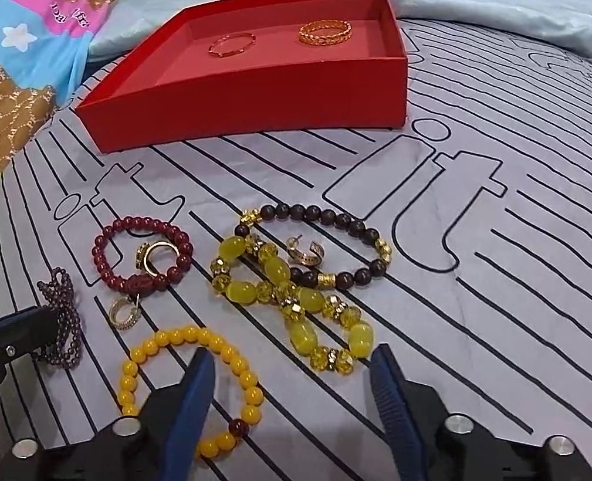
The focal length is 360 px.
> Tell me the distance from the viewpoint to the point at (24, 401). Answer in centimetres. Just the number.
14.2
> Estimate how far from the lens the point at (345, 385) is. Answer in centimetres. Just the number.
13.2
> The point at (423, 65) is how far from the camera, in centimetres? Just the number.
27.4
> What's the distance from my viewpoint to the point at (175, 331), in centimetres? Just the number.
15.2
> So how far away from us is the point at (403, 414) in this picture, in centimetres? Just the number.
7.9
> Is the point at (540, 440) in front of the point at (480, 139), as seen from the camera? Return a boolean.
true
